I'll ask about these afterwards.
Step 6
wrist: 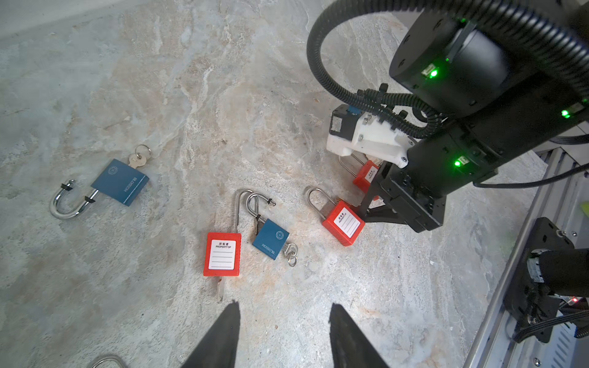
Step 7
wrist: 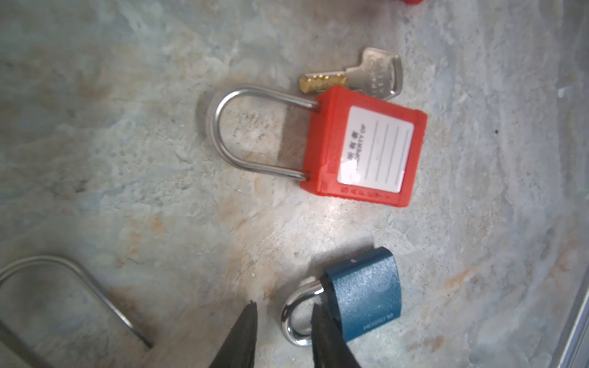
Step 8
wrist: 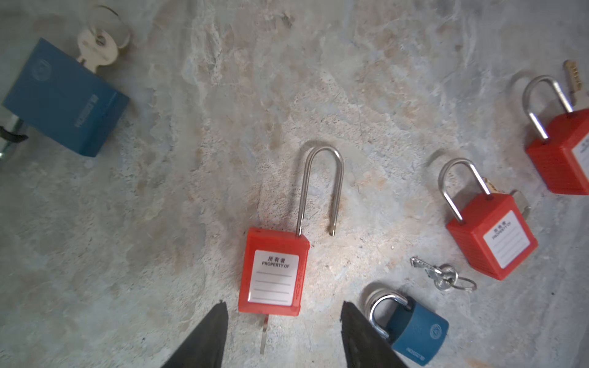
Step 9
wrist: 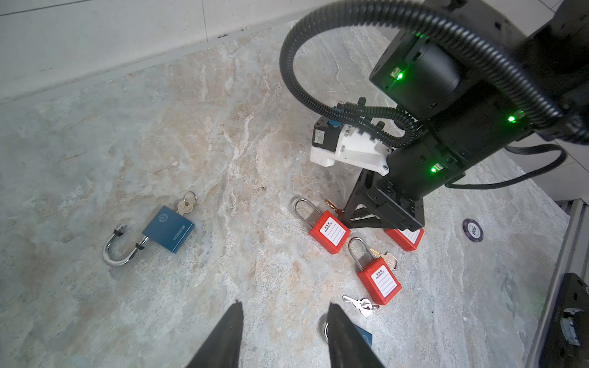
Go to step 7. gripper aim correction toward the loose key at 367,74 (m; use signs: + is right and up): +0.041, +0.092
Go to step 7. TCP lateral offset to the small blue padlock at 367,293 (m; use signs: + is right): +0.042
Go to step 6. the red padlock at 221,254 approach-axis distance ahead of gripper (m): 0.121
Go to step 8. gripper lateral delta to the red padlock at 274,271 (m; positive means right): -0.005
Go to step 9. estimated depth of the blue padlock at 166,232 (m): 0.246
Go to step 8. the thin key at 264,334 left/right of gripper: left
